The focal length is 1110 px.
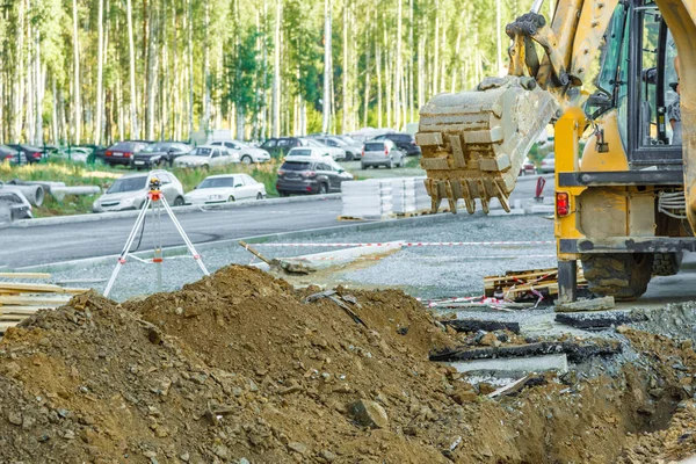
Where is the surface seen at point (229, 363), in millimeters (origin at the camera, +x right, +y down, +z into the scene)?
(-746, 826, 6938)

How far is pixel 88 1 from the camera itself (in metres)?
72.3

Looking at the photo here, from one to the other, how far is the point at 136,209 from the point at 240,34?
4263 centimetres

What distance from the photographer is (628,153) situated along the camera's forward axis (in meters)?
10.9

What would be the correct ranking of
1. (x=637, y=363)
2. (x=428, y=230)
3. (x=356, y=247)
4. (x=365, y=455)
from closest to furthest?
(x=365, y=455) → (x=637, y=363) → (x=356, y=247) → (x=428, y=230)

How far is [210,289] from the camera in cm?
821

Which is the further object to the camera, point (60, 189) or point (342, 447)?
point (60, 189)

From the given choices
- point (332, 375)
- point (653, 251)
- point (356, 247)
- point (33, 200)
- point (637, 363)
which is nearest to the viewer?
point (332, 375)

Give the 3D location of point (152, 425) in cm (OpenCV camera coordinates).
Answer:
(-98, 97, 557)

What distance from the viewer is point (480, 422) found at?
666 cm

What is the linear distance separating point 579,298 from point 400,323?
3849 mm

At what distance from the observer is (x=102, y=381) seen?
230 inches

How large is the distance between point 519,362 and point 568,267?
3532 millimetres

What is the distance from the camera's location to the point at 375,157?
5747 centimetres

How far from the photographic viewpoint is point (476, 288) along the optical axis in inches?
547

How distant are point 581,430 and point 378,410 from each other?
5.31 feet

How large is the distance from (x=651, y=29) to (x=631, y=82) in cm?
59

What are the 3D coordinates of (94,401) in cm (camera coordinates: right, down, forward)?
(-127, 85, 556)

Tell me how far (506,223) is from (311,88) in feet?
174

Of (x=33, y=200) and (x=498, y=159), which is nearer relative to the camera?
(x=498, y=159)

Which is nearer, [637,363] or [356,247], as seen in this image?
[637,363]

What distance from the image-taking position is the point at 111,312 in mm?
6578

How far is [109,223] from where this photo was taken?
28469 mm
